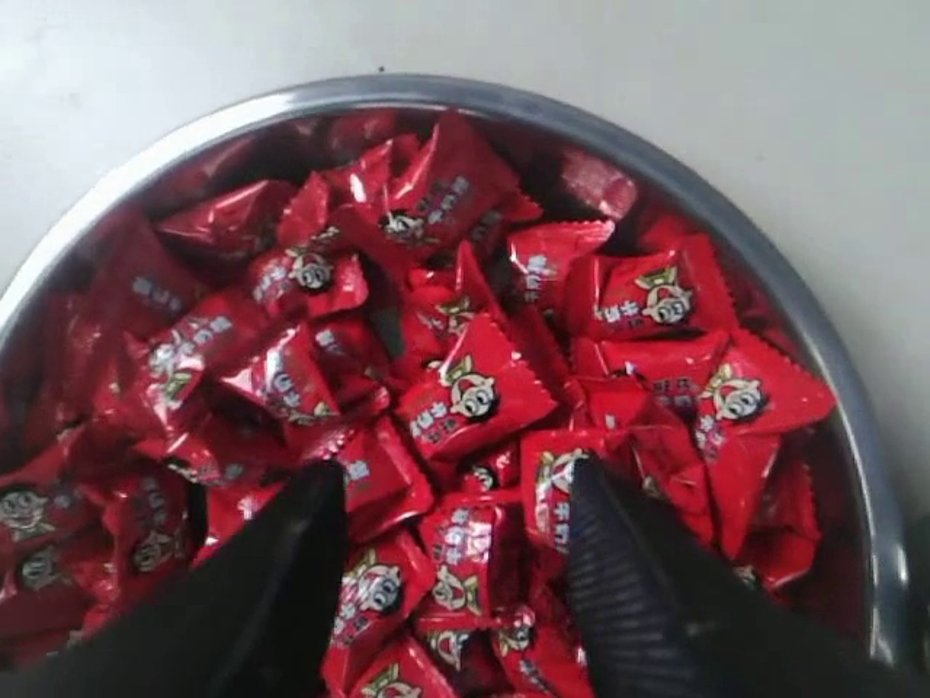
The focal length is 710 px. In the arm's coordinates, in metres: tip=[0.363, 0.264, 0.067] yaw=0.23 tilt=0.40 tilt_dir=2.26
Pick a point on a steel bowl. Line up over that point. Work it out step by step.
Steel bowl: at (853, 589)
Where the gripper would land: (500, 445)
Error right in the picture ≈ 0.080 m
Error up in the picture ≈ -0.026 m
Picture right, in the arm's axes = (cos(yaw), sin(yaw)) = (cos(0.23), sin(0.23)) = (0.974, 0.228)
Picture up, in the arm's axes = (-sin(yaw), cos(yaw)) = (-0.228, 0.974)
Move = error right × picture right + error up × picture up = 0.080 × (0.974, 0.228) + (-0.026) × (-0.228, 0.974) = (0.084, -0.007) m
Goal = tip + move = (0.363, 0.264) + (0.084, -0.007) = (0.447, 0.257) m
Distance to move = √(0.084² + (-0.007)²) = 0.084 m
Lined up before moving (within 0.02 m)? 0.084 ≥ 0.02, so no
